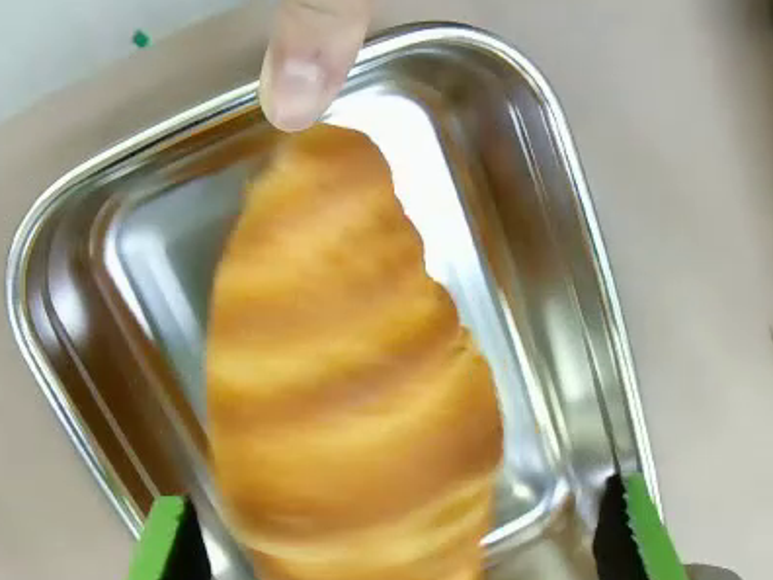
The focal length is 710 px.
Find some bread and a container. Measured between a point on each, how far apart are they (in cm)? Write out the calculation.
Bread: pixel (354, 411), depth ≈ 14.7 cm
Container: pixel (116, 254), depth ≈ 18.6 cm
Offset across the image ≈ 7.4 cm
Depth offset = 18.6 - 14.7 = 3.9 cm
Distance = √(offset across the image² + depth offset²) = √(7.4² + 3.9²) = 8.4 cm
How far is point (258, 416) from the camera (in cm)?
14.9
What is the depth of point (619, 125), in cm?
20.6
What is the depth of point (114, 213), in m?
0.181
